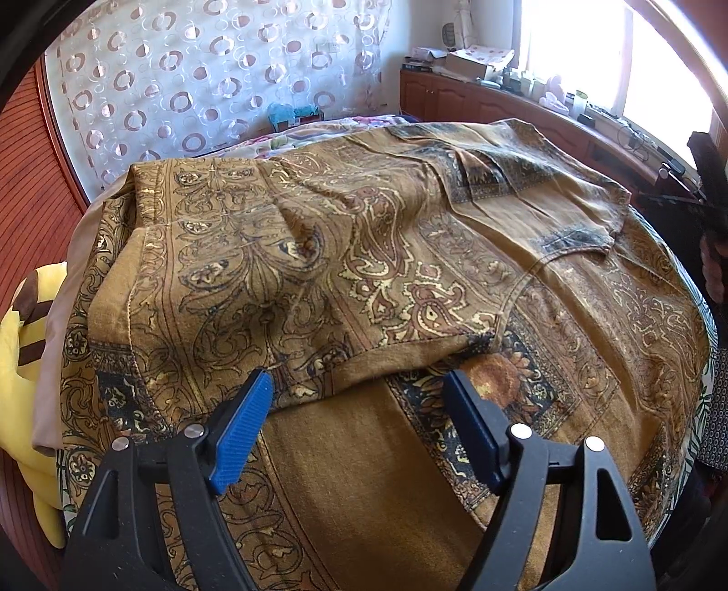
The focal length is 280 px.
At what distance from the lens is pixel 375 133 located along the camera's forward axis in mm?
264

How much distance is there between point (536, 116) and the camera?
3.233 ft

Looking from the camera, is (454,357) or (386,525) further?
(454,357)

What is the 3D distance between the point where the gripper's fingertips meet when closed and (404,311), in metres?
0.040

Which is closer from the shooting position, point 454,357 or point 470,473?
point 470,473

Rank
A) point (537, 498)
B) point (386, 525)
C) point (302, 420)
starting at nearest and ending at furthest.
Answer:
point (537, 498), point (386, 525), point (302, 420)

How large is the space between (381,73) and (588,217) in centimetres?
209.4

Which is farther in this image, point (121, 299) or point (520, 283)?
point (520, 283)

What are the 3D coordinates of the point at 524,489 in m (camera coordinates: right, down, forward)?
(0.039, 0.043, 0.047)

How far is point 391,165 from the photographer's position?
0.640 ft

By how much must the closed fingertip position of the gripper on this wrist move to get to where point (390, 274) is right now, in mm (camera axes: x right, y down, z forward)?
(18, -52, 22)

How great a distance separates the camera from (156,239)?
0.127m

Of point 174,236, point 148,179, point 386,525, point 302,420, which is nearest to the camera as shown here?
point 386,525

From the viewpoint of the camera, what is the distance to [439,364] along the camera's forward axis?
126 millimetres

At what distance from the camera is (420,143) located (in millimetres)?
235

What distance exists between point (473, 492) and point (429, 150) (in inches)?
9.39

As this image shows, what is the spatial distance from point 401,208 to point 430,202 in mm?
31

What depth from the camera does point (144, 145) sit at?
1153 mm

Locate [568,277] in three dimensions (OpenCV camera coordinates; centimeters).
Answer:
(14.4, -2.0, 15.2)

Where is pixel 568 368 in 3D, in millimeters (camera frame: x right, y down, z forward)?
(114, 33, 118)

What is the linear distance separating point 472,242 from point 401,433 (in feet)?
0.427

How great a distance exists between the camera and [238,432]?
0.076m

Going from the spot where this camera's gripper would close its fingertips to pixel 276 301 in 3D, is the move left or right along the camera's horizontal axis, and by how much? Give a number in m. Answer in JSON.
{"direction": "left", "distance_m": 0.035}

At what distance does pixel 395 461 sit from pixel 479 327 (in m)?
0.074

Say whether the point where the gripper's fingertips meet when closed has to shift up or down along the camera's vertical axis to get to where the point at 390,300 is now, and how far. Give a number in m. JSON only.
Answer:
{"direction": "up", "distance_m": 0.038}

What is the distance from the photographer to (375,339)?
0.418 feet

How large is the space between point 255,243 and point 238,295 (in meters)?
0.029
